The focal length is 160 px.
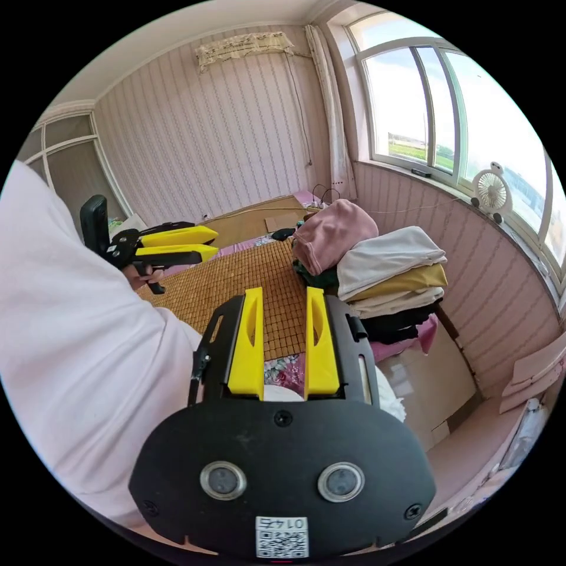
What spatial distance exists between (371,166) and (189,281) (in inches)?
85.46

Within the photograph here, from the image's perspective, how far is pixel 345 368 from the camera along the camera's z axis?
0.064 meters

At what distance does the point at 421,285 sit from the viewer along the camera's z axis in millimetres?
354

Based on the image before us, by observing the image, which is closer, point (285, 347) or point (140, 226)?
point (285, 347)

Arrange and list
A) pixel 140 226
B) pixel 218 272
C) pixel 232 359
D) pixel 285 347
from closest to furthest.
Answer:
pixel 232 359
pixel 285 347
pixel 218 272
pixel 140 226

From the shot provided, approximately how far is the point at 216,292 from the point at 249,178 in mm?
1549

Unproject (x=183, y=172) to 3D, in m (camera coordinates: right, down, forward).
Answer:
(-1.182, -1.337, 1.438)

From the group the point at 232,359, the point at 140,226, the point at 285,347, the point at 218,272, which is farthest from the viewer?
the point at 140,226

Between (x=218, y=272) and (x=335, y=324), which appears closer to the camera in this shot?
(x=335, y=324)

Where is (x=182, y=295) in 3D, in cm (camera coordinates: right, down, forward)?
(-68.9, 5.2, 99.5)

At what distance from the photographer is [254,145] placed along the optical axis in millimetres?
1458

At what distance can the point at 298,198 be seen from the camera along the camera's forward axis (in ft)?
5.751

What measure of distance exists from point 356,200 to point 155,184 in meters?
2.657

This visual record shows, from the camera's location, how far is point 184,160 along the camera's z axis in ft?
4.413

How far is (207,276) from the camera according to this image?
1066mm

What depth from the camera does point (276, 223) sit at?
137.0 cm

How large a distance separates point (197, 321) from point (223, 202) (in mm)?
1640

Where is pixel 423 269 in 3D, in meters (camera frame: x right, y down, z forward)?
(0.390, -0.051, 0.363)

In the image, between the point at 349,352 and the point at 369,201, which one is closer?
the point at 349,352

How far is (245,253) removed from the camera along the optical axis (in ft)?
3.801

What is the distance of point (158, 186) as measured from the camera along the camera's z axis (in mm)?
1442

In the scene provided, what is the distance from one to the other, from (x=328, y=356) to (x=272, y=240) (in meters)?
1.206

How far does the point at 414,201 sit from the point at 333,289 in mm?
1309
